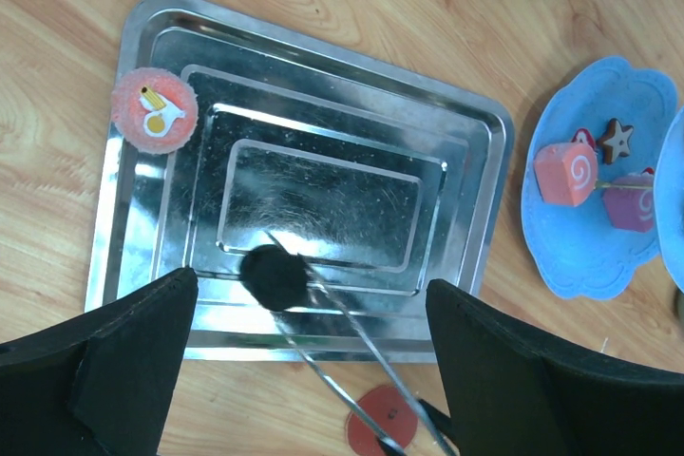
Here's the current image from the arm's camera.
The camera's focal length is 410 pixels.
<question>Left or right of the claw is the steel tray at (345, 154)?</question>
<answer>Right</answer>
<question>Still short of the pink sugared disc at (155, 78) after the jaws advance 8 cm straight ahead?</question>
<answer>Yes</answer>
<question>Which way is the black disc at (273, 268) from the gripper, left or right?</question>
<answer>Left</answer>
<question>Determine if the red coaster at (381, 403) is positioned left of the end effector.</question>
<answer>No</answer>
